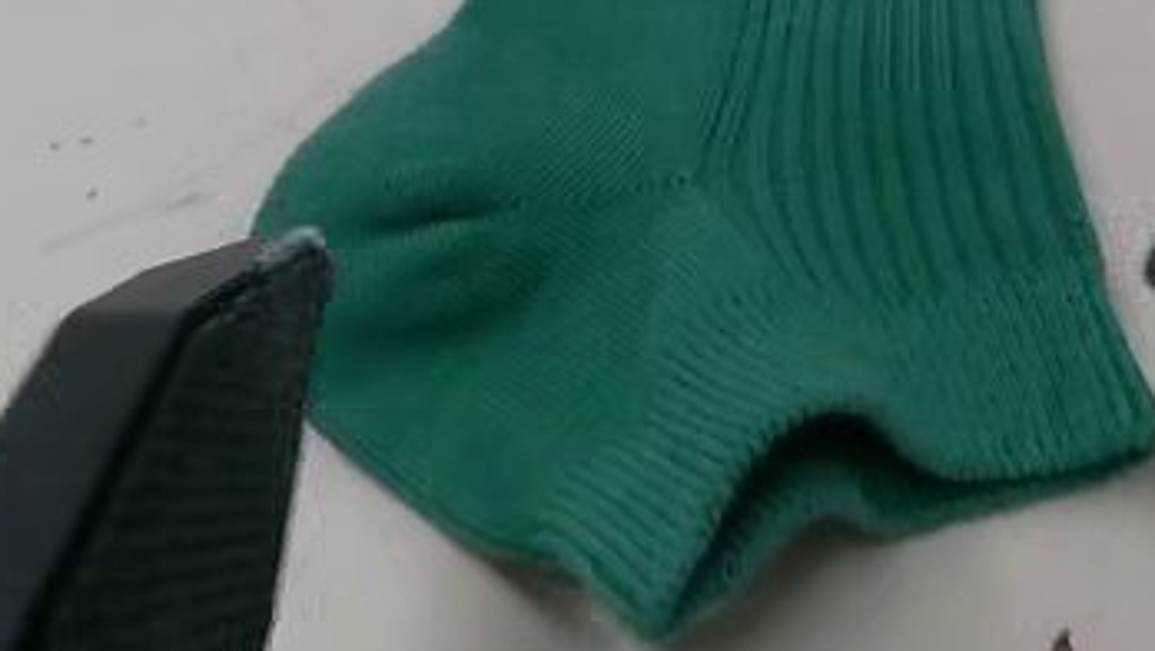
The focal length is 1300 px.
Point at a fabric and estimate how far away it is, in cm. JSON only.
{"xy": [715, 240], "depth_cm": 14.7}
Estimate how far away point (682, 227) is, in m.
0.149
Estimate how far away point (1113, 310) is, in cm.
13.6
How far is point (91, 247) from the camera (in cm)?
16.5
